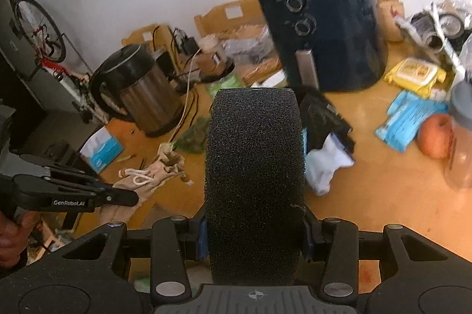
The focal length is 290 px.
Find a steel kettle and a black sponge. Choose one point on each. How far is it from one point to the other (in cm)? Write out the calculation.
Steel kettle: pixel (129, 80), depth ≈ 71.1 cm
Black sponge: pixel (254, 184), depth ≈ 11.0 cm
Gap in the image plane ≈ 38.5 cm
Depth gap = 71.1 - 11.0 = 60.1 cm
Straight-line distance = sqrt(gap in the image plane^2 + depth gap^2) = sqrt(38.5^2 + 60.1^2) = 71.4 cm
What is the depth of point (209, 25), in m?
1.131
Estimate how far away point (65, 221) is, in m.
0.702
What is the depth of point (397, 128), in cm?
49.5
